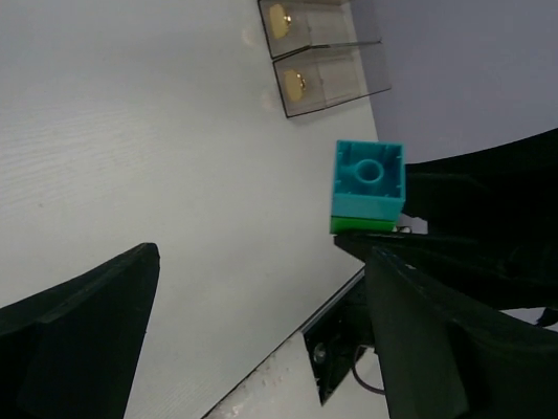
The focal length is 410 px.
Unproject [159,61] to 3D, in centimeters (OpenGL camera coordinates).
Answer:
(-12.1, 15.0, -41.0)

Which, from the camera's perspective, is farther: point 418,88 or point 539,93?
point 418,88

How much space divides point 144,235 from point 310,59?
0.974 feet

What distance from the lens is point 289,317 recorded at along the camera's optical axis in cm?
54.5

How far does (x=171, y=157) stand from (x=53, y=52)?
13.6 cm

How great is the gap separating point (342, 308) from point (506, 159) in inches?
17.58

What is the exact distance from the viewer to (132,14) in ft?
1.27

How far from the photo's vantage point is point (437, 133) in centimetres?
74.7

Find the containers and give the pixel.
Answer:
(315, 22)

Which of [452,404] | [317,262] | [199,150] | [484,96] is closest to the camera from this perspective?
[452,404]

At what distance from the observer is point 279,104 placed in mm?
550

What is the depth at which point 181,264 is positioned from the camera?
418mm

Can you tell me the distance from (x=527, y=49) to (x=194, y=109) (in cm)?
52.8

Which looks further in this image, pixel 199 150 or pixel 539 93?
pixel 539 93

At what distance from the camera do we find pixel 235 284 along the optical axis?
1.553 feet

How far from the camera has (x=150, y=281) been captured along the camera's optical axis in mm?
139

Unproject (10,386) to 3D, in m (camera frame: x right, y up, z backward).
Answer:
(-0.044, -0.029, -0.067)

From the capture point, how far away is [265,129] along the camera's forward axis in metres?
0.53
